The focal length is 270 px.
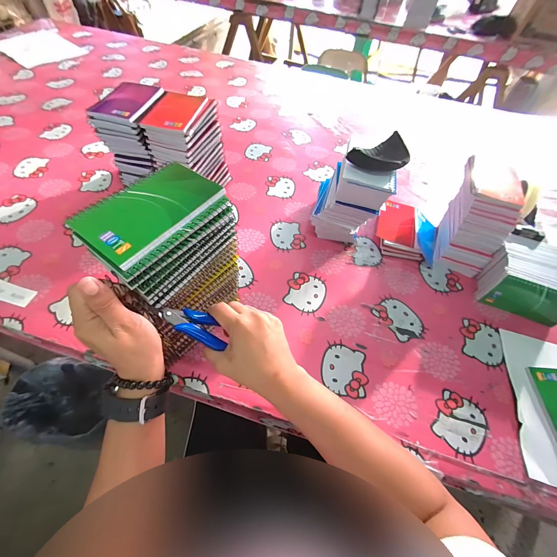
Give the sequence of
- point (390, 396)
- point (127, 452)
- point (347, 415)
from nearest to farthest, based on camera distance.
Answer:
point (127, 452) → point (347, 415) → point (390, 396)

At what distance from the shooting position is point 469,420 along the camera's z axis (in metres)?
0.402

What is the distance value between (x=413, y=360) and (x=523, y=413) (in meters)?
0.168

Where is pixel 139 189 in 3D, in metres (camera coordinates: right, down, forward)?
(-0.148, -0.095, 0.284)

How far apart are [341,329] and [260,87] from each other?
3.059 feet

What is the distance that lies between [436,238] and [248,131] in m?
0.593

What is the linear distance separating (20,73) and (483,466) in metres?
1.555

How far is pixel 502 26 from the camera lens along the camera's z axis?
1.463 metres

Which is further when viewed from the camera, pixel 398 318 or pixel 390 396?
pixel 398 318

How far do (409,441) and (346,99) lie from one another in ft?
3.785

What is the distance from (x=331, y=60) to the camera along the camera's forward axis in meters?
2.115

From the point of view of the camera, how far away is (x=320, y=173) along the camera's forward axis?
2.303ft

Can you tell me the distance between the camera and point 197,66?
3.354 ft

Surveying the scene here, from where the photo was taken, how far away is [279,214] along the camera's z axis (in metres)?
0.611

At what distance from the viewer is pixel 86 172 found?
2.130 ft

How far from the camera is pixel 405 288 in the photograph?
518mm

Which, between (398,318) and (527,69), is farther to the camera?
(527,69)

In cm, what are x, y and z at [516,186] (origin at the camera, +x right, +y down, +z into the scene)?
(41.1, -15.9, 46.1)

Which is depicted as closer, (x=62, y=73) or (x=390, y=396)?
(x=390, y=396)

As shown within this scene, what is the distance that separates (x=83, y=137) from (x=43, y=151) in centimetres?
10.2

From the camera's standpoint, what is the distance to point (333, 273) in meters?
0.532

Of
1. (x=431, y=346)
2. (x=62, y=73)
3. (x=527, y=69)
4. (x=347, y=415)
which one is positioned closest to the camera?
(x=347, y=415)

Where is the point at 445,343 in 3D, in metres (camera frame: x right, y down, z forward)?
(0.290, 0.114, 0.465)
